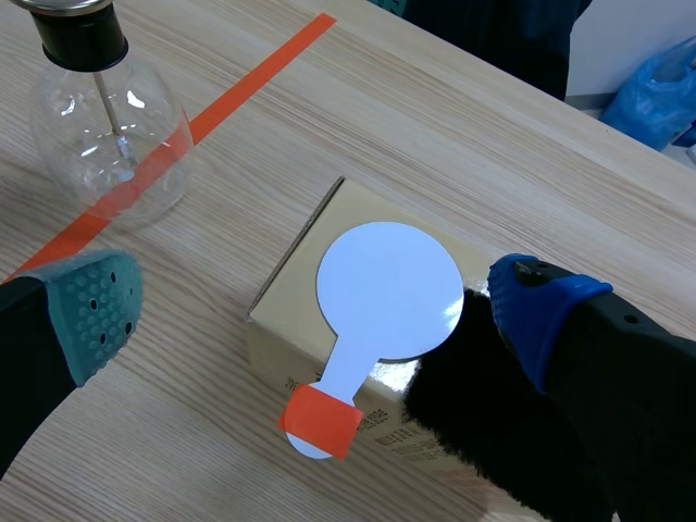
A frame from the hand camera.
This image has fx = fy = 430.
[request] depth of point (150, 53)
[reply] about 39.5 cm
[request] I'm wondering how far the black fur cloth at (479, 436) is from the cardboard box at (285, 327).
[reply] about 9.4 cm
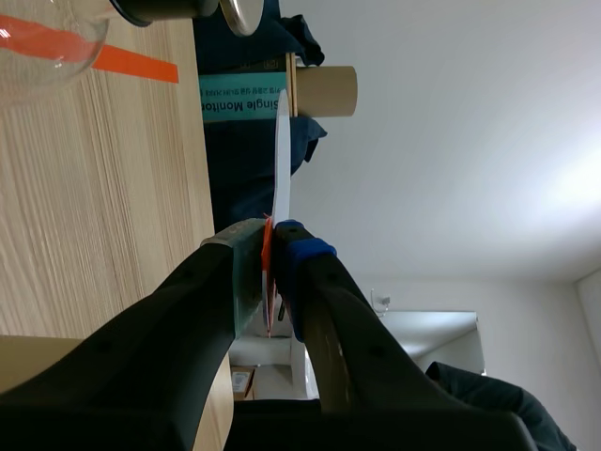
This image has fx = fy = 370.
[request] depth of point (559, 278)
[reply] about 236.6 cm
[request] I'm wondering how far point (411, 340) is from point (421, 258).
[reply] about 103.6 cm
